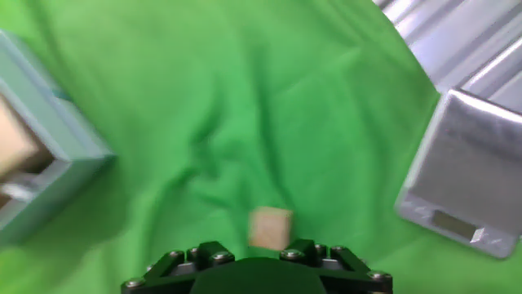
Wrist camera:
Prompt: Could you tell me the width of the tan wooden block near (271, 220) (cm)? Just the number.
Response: 3.5

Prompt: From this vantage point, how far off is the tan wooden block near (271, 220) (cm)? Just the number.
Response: 33.0

